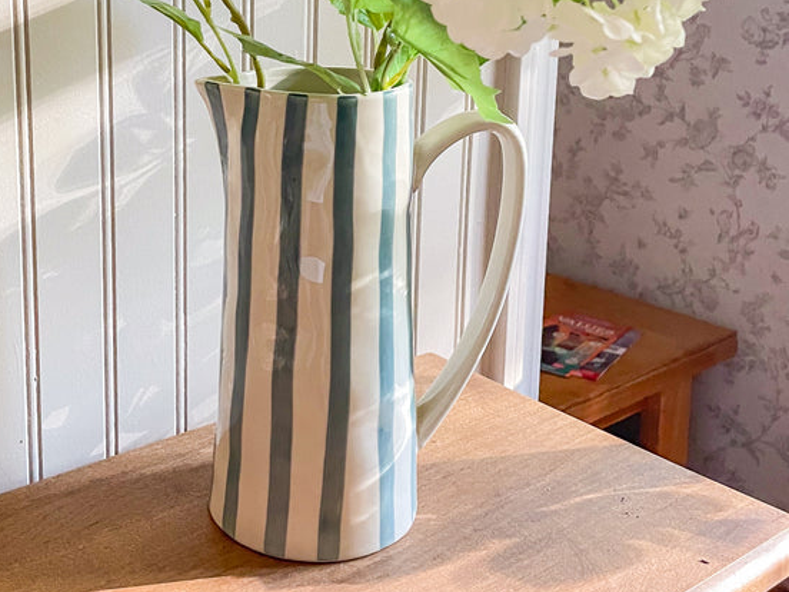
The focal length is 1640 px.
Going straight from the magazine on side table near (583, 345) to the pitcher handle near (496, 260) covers 1.077 m.
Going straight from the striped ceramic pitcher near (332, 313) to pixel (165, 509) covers 0.183 m.
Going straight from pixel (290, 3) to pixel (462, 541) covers 0.378 m.
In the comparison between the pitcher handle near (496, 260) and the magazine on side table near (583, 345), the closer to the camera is the pitcher handle.
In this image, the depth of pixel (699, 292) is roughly 2.108 m.
